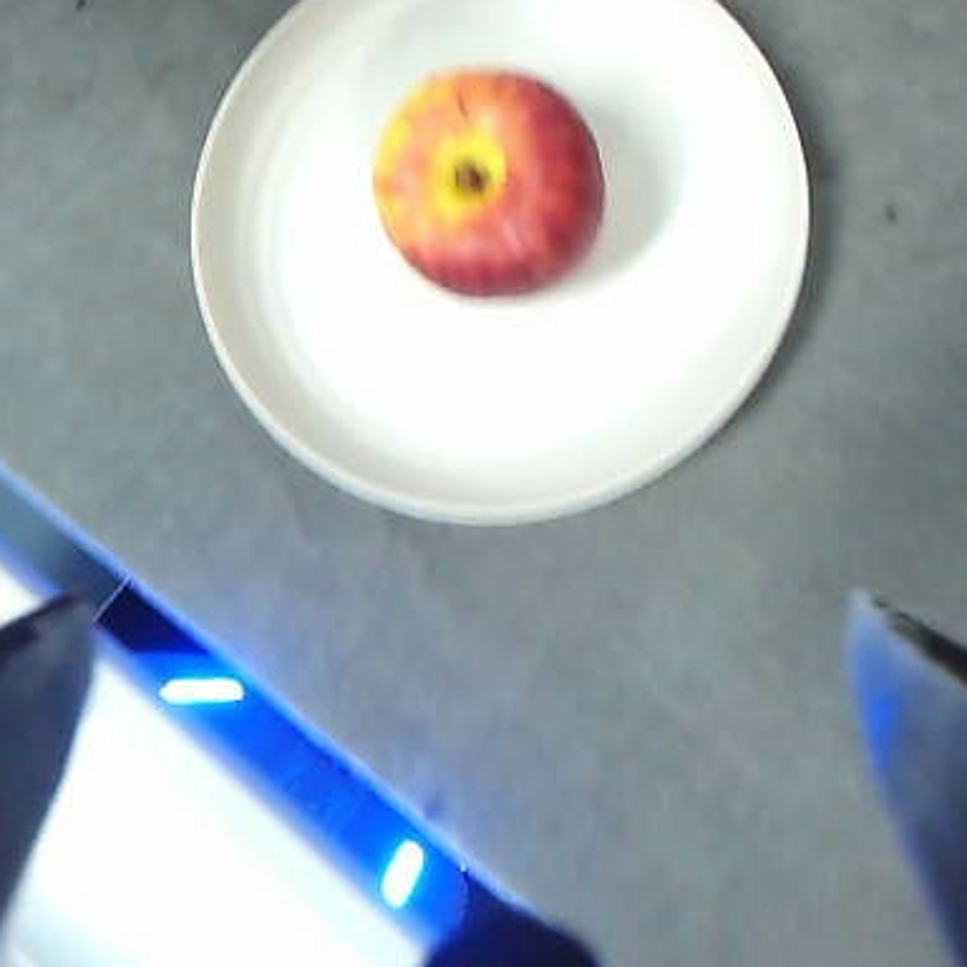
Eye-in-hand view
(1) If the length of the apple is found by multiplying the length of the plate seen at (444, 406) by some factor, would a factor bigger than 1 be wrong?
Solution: Yes
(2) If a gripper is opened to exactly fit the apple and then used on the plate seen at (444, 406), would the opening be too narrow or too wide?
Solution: Too narrow
